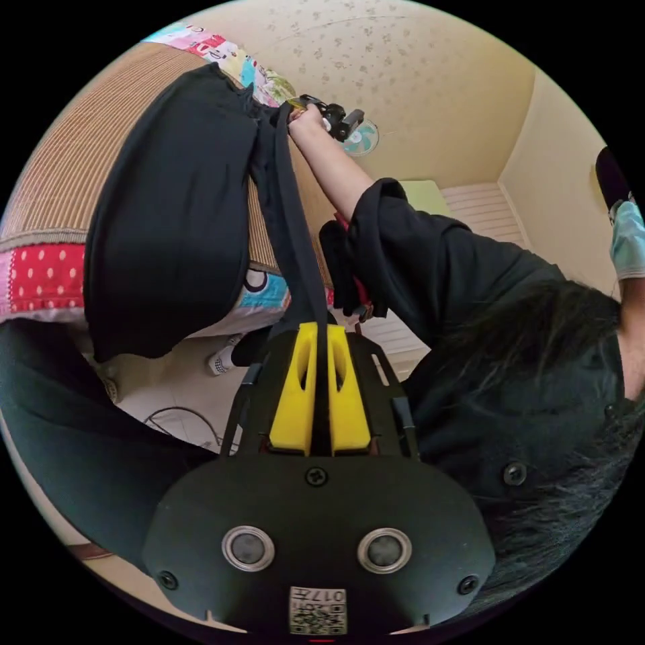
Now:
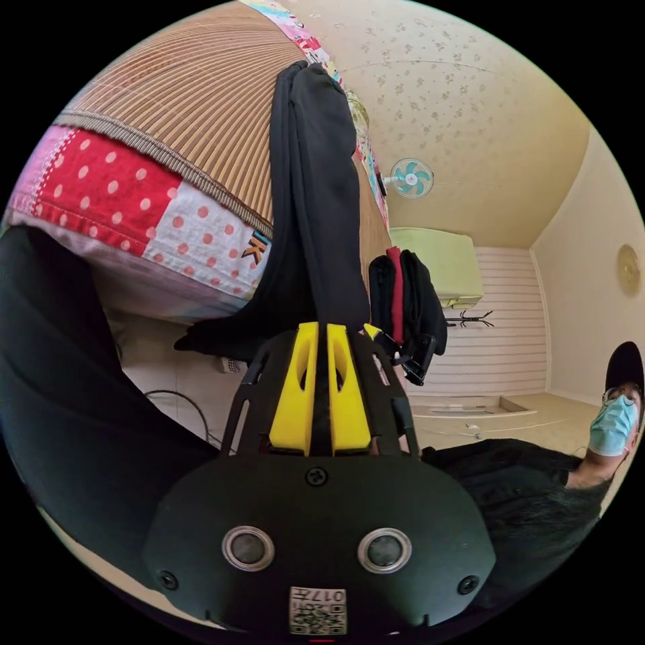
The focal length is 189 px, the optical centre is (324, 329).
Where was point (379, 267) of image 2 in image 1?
[330, 233]
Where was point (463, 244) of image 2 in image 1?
[427, 189]
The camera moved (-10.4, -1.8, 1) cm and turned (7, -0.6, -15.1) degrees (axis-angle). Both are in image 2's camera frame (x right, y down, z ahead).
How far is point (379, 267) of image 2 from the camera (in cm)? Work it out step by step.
Same point in image 1: (330, 233)
Lens distortion: too large to triangulate
Depth ≈ 59.6 cm
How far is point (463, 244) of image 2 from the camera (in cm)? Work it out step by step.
Same point in image 1: (427, 189)
Lens distortion: too large to triangulate
Depth ≈ 176.0 cm
